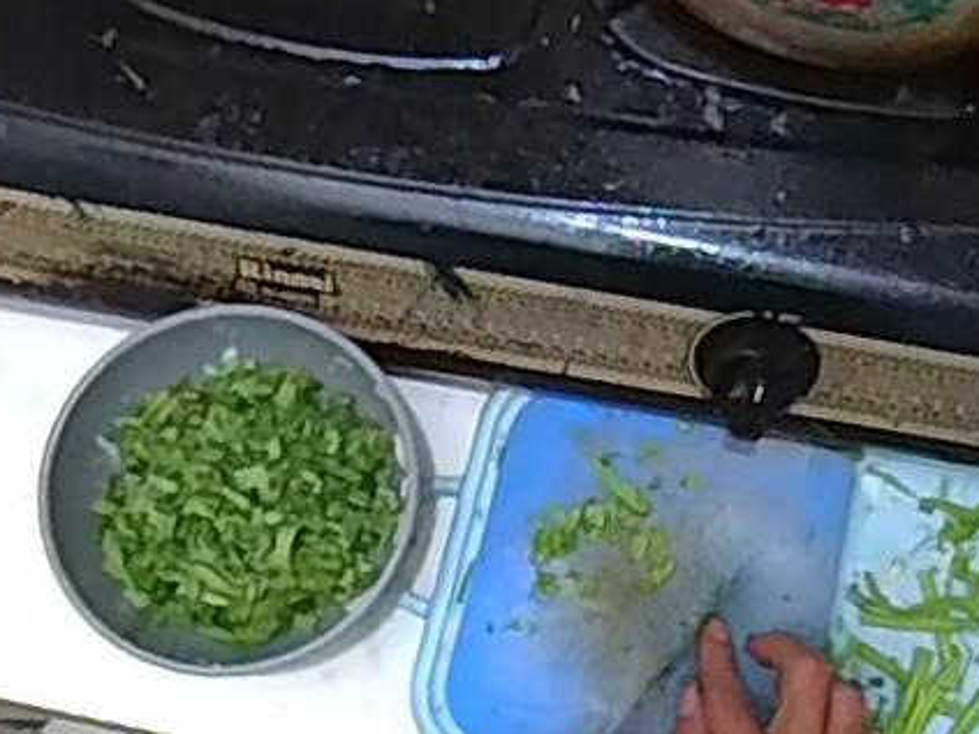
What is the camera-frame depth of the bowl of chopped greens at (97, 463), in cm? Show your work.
Edges: (37, 488), (433, 488)
True span across the line of sight ≈ 18.0 cm
Span in the image = 433 − 37 = 396 px
Focal length ≈ 1310 px
Distance = focal length × true span ÷ span in the image = 1310 × 18.0 ÷ 396 = 59.5 cm
